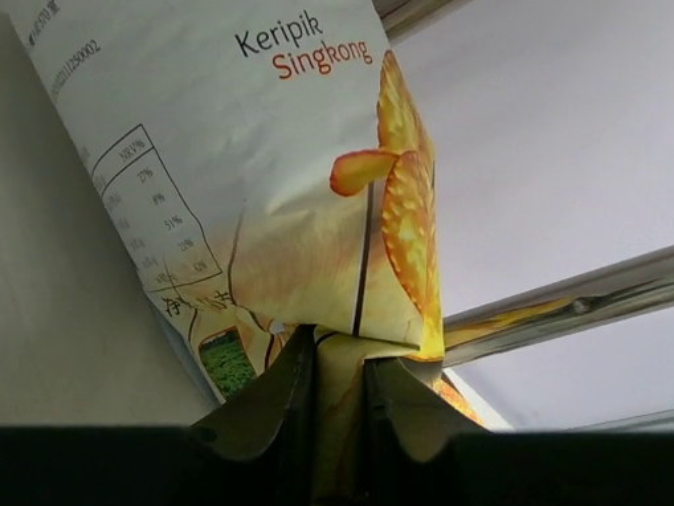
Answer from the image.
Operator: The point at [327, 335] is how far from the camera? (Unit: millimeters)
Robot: 119 millimeters
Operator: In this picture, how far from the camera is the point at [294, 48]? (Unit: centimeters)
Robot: 13.6 centimeters
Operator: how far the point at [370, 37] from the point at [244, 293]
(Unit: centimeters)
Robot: 7.6 centimeters
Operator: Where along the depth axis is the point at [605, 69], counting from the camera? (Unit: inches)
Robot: 13.6 inches
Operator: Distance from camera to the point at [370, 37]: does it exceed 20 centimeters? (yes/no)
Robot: no
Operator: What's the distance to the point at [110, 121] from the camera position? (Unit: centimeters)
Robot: 14.1 centimeters
